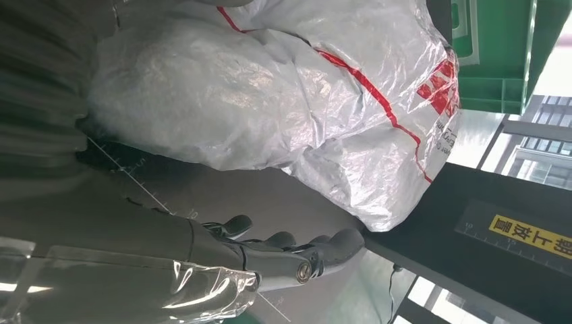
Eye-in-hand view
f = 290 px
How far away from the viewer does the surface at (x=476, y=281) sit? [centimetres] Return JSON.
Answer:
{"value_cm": 27.3}
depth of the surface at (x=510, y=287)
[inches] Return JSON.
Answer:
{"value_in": 10.2}
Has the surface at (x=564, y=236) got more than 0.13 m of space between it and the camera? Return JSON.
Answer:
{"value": true}
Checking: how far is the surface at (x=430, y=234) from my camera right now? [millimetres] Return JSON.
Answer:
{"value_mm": 320}
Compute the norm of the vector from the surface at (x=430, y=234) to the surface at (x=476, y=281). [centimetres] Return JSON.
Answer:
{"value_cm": 6.1}
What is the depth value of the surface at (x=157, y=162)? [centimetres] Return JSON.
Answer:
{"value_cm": 16.2}
